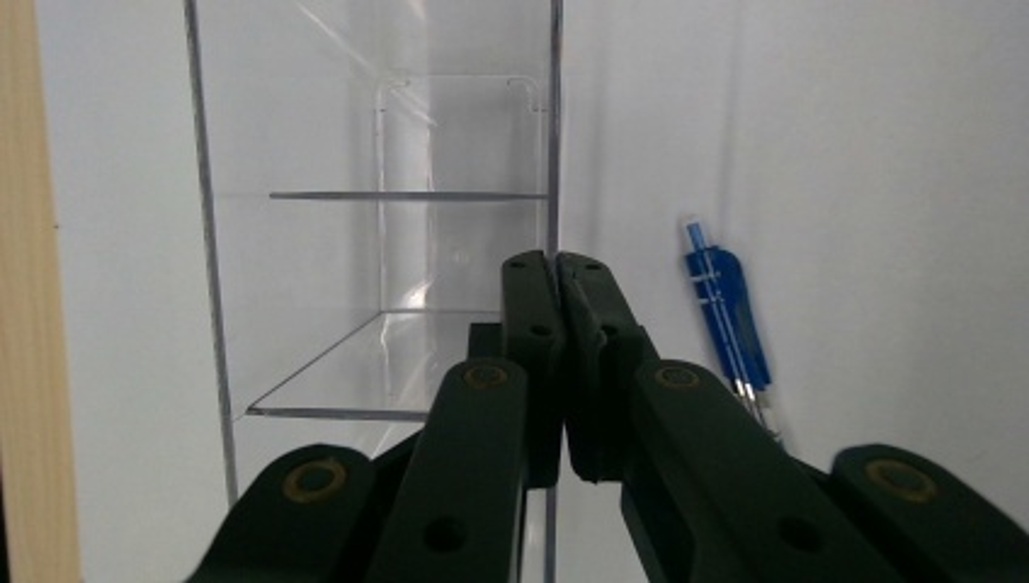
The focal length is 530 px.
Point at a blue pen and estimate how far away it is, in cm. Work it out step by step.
Pixel: (712, 263)
Edges: (711, 337), (752, 323)
Span in the image = √((752 − 711)² + (337 − 323)²) = 43 px
Real span ≈ 1.4 cm
Distance from the camera = focal length × real span / span in the image = 530 × 1.4 / 43 = 17.3 cm
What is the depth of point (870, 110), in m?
0.162
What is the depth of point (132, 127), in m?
0.244
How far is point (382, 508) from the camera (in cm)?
6.1
